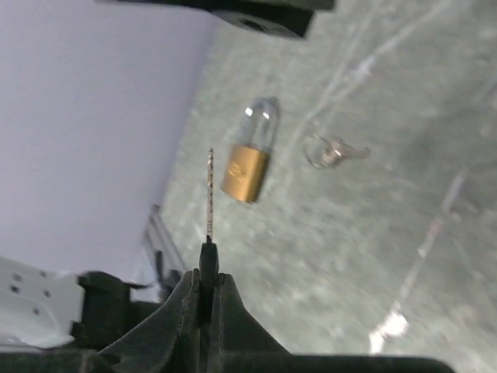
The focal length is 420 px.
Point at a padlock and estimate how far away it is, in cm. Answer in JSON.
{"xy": [251, 151], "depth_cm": 39.6}
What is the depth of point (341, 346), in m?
0.260
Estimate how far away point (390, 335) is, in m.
0.228
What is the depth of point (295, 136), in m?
0.357
